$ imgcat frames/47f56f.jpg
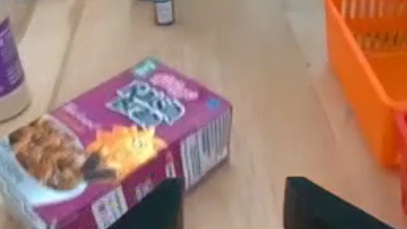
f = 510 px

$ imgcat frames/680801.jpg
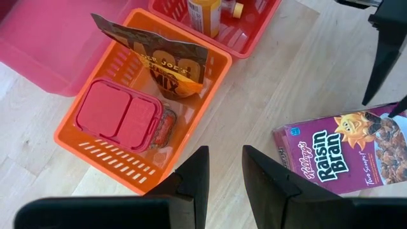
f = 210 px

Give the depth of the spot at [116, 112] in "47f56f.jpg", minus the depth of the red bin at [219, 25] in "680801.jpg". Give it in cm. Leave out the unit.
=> 5.2
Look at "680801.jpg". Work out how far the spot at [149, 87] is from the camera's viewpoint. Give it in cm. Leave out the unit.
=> 25.1
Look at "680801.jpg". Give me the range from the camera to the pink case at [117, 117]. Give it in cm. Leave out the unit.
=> 16.2
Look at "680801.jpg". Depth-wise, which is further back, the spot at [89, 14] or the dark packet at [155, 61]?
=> spot at [89, 14]
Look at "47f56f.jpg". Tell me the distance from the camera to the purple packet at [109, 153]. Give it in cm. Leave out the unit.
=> 25.4
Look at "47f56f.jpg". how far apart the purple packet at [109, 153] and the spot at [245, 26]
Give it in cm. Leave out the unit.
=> 23.2
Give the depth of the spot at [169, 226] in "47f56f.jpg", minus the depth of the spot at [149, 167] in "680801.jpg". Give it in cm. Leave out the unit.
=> -15.2
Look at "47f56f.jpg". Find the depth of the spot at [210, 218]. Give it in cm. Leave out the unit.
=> 27.6
